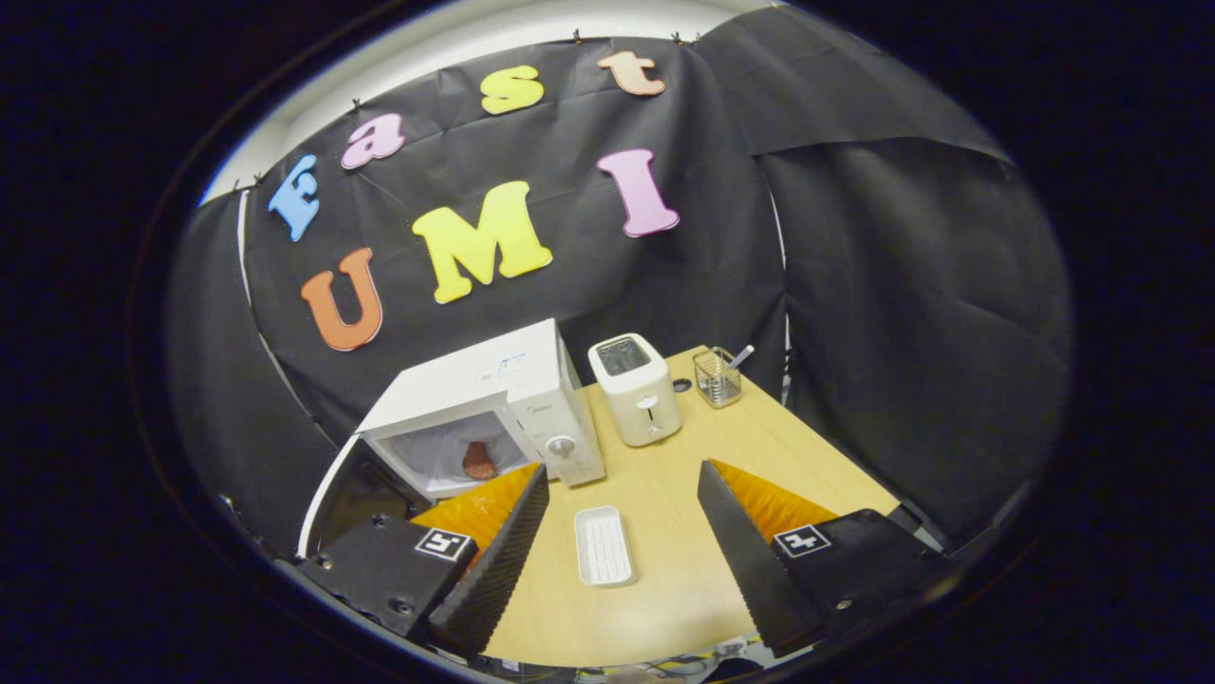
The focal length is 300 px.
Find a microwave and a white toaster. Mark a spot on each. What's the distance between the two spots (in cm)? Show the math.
Microwave: at (503, 381), depth ~ 43.6 cm
White toaster: at (633, 388), depth ~ 50.2 cm
Gap across the image ~ 20.0 cm
Depth gap = 50.2 - 43.6 = 6.6 cm
Distance = sqrt(gap across the image**2 + depth gap**2) = sqrt(20.0**2 + 6.6**2) = 21.1 cm
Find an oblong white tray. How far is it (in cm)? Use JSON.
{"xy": [604, 544], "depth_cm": 36.0}
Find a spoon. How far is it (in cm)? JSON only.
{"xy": [743, 356], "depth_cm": 52.7}
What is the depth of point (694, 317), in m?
0.941
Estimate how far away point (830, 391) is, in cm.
91.9
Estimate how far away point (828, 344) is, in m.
0.858
